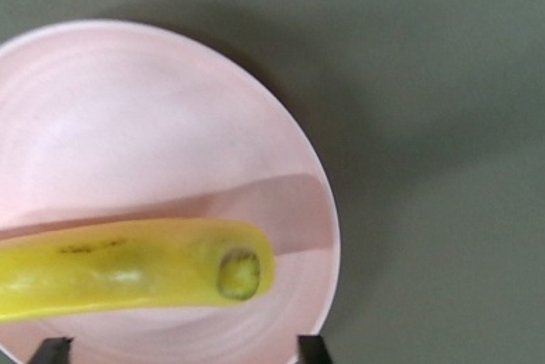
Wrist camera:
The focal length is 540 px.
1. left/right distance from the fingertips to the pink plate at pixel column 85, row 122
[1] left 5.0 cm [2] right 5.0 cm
[1]
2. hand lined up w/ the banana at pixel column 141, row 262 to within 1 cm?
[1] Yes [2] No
[2]
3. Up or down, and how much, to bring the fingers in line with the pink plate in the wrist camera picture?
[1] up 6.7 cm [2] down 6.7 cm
[1]
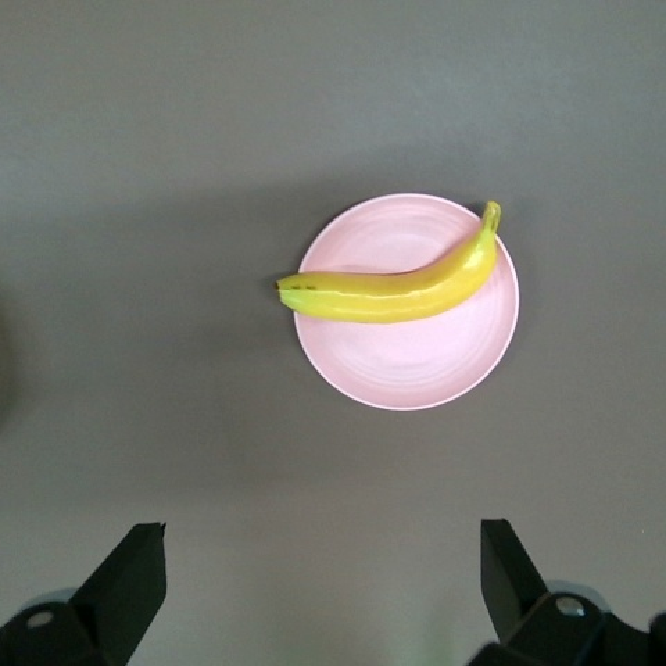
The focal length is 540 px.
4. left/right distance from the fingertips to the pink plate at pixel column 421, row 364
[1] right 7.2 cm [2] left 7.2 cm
[1]
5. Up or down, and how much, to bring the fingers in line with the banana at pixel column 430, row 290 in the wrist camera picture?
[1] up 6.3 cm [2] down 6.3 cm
[1]
